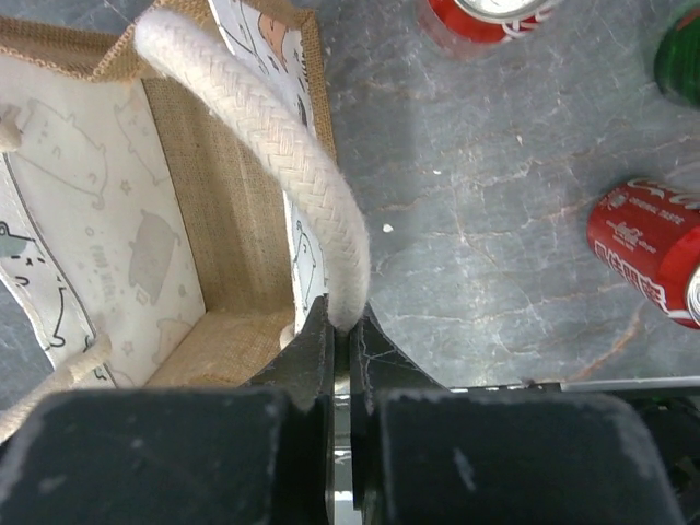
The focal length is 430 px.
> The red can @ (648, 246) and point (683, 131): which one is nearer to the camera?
It's the red can @ (648, 246).
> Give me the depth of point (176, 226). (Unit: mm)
It's about 315 millimeters away.
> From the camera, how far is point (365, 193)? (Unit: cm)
Its depth is about 31.8 centimeters.
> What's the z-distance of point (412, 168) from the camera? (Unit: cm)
Its depth is about 30.9 centimeters.
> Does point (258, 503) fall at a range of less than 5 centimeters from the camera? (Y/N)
Y.
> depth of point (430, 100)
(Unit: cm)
Close to 29.1 centimeters.
